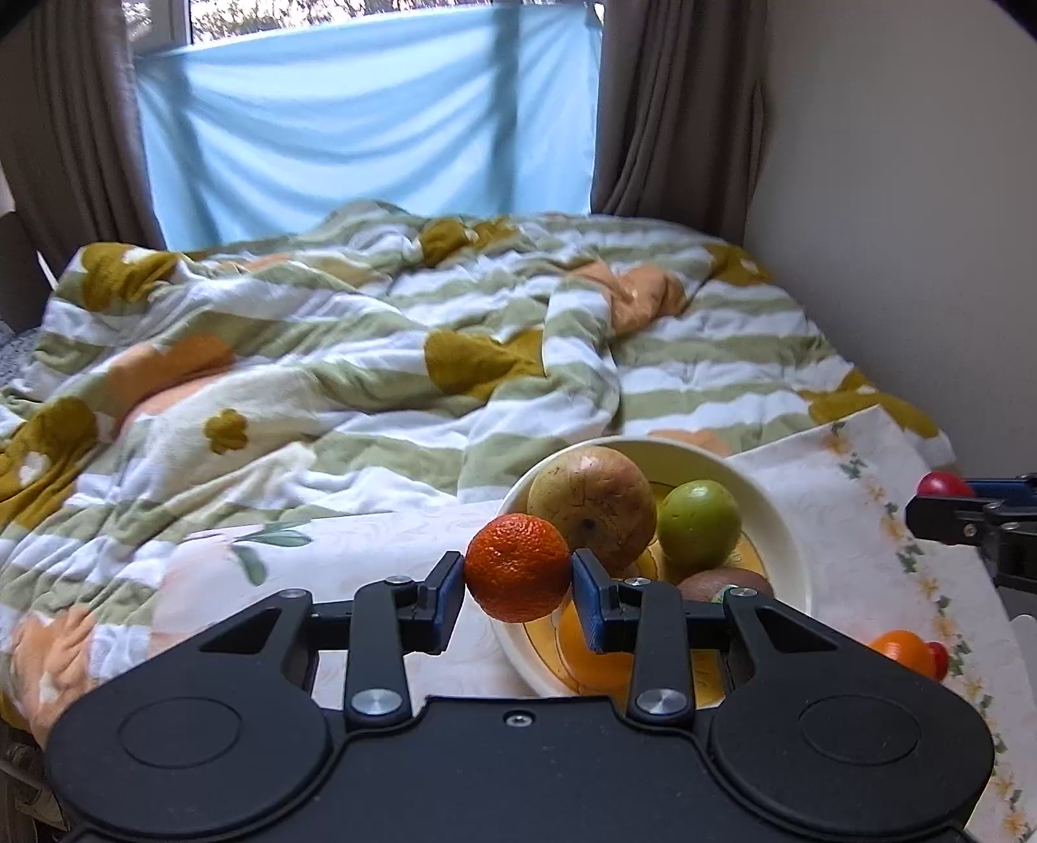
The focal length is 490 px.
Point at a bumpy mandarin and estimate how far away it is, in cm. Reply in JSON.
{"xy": [517, 566], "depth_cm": 13.1}
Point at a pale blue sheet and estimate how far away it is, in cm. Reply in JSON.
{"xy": [363, 130], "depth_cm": 104.2}
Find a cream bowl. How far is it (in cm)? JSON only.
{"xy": [772, 530], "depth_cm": 27.7}
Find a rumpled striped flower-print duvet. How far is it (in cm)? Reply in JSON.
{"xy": [325, 364], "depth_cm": 63.3}
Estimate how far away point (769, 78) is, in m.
0.841
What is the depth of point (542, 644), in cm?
24.6
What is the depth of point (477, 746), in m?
0.054
